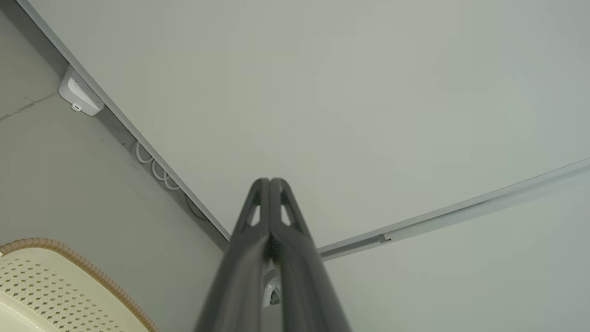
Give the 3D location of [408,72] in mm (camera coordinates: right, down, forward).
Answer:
(232, -193, 617)

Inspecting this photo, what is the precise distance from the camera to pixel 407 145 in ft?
2.346

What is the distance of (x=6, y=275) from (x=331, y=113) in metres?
0.617

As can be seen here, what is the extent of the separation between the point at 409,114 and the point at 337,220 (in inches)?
13.76

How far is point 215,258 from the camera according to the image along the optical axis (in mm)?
898

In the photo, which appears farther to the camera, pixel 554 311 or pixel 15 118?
pixel 554 311

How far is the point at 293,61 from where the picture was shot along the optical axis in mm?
599

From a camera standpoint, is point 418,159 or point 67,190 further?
point 418,159

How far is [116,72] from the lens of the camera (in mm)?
599

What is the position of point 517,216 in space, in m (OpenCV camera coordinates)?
(0.617, 0.139, 0.842)

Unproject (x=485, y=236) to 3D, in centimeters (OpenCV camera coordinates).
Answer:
(55.8, 20.7, 88.9)

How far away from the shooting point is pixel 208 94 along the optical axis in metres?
0.633

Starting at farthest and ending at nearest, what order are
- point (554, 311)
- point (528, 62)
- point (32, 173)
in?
point (554, 311) > point (528, 62) > point (32, 173)

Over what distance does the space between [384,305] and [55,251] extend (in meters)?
1.047

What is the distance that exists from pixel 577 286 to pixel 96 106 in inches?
62.06

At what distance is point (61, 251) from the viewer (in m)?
0.351

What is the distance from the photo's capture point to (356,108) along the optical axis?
65.9 cm

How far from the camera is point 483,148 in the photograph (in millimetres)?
721

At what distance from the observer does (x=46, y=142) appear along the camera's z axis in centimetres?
53.5

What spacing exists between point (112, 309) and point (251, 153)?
42.3 centimetres

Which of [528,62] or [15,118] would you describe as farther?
[528,62]

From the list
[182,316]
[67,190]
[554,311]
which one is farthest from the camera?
[554,311]

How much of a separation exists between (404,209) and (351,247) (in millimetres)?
206
